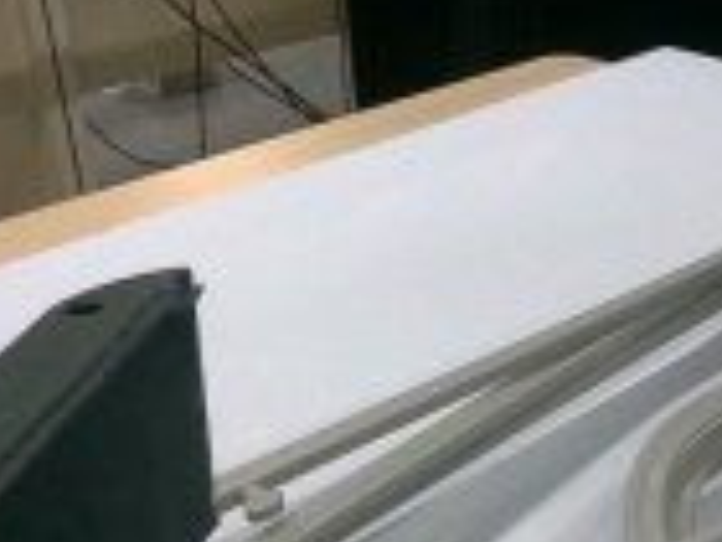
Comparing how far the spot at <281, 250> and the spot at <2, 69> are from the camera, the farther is the spot at <2, 69>.
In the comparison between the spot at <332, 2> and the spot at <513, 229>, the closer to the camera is the spot at <513, 229>.
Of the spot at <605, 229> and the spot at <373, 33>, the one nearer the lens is the spot at <605, 229>.
